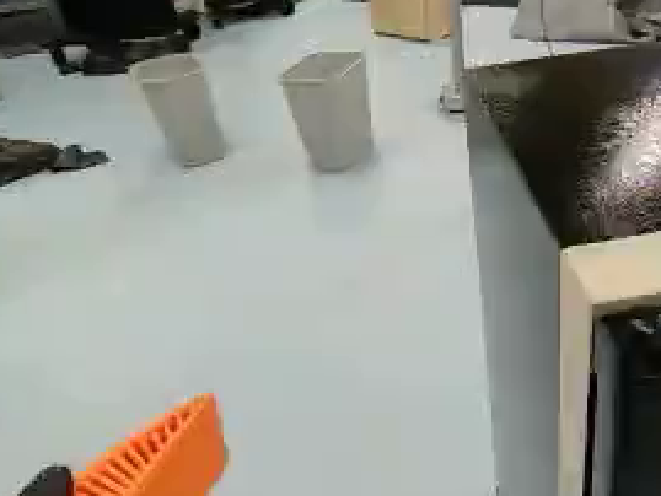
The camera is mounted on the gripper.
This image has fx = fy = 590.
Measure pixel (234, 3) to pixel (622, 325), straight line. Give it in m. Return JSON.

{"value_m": 5.18}

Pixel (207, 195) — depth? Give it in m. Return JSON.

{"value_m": 2.34}

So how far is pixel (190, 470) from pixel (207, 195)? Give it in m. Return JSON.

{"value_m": 2.22}

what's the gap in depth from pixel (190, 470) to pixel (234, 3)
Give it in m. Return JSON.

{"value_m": 4.82}

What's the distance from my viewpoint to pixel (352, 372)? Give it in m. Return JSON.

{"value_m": 1.36}

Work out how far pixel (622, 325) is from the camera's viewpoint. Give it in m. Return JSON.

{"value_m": 0.25}

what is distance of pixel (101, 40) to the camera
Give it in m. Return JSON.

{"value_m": 4.31}

